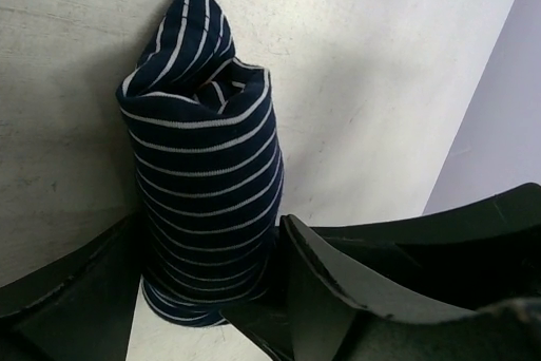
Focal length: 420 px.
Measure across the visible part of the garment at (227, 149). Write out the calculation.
Real size ≈ 4.1 cm
Edge pixels: (136, 161), (277, 143)
Size in the image = sqrt((277 - 136)^2 + (161 - 143)^2) = 142 px
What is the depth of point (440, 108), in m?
0.442
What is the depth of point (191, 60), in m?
0.122
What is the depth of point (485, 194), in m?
0.617
